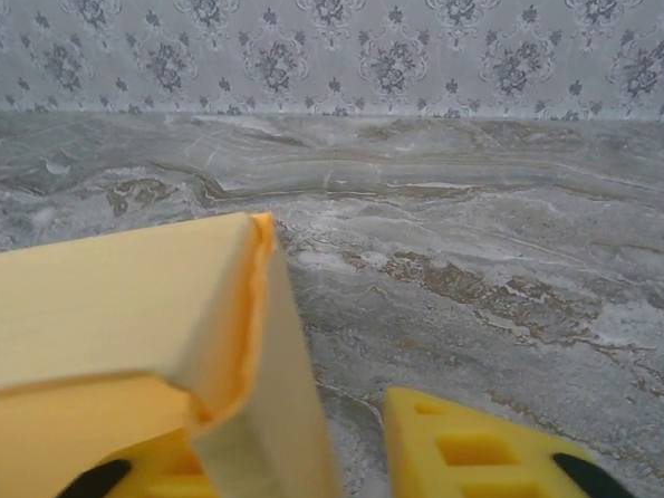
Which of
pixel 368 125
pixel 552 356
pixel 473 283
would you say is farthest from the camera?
pixel 368 125

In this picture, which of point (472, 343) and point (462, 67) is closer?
point (472, 343)

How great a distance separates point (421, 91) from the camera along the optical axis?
1.415ft

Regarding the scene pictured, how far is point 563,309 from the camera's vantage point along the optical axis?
0.781 ft

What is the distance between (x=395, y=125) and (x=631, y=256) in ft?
0.72

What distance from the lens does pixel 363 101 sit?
0.45m

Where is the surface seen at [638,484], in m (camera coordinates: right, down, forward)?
(0.123, 0.094, 0.173)

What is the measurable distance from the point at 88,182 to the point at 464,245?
29.9 cm

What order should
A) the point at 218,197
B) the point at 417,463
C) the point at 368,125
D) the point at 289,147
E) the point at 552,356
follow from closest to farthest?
the point at 417,463, the point at 552,356, the point at 218,197, the point at 289,147, the point at 368,125

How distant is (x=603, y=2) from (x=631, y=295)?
0.27 meters

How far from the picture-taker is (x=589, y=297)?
0.24m

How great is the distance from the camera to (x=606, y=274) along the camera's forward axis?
0.26 meters

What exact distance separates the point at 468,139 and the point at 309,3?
188 mm

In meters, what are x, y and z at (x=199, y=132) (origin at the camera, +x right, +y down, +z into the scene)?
(-0.125, -0.110, 0.410)

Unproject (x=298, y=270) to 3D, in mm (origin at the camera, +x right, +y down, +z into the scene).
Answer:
(-21, 13, 269)

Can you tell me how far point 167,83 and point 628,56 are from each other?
0.45 metres

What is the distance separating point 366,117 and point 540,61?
16.8cm

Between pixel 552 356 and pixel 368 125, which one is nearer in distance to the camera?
pixel 552 356

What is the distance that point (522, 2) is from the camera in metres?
0.37

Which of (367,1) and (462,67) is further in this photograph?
(462,67)

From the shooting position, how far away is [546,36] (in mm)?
384

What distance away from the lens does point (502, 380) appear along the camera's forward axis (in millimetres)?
209

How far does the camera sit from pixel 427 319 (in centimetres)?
23.7
